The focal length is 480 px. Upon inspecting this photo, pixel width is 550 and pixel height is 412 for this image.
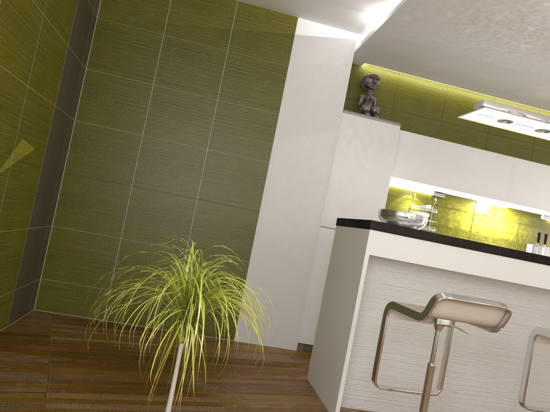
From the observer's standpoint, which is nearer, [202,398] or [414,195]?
[202,398]

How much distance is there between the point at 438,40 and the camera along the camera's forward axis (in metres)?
3.73

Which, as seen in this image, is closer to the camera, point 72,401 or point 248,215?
point 72,401

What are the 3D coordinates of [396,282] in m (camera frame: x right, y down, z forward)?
(0.75, 0.47, 2.93)

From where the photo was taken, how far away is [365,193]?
4.11 meters

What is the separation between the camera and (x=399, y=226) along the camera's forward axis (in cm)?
272

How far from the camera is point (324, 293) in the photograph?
330cm

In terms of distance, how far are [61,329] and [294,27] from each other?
9.72ft

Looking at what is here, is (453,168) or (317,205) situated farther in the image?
(453,168)

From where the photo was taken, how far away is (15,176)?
2.76m

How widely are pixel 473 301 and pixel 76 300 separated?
293cm

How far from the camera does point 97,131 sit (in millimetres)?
3741

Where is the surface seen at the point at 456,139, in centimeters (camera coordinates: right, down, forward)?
(181, -67, 475)

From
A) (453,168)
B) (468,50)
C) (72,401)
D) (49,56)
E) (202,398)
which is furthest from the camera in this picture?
(453,168)

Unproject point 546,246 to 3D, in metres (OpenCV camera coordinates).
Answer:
(2.80, 0.42, 4.91)

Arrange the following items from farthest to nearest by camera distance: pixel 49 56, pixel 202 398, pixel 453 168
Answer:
pixel 453 168 > pixel 49 56 > pixel 202 398

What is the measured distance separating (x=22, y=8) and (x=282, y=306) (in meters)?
2.76

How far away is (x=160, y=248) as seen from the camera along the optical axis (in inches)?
150

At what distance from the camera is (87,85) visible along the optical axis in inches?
147

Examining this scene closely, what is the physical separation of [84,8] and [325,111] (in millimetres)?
1997

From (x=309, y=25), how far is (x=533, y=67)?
1861 mm

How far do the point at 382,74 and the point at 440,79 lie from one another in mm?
548

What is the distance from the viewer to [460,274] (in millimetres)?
3007
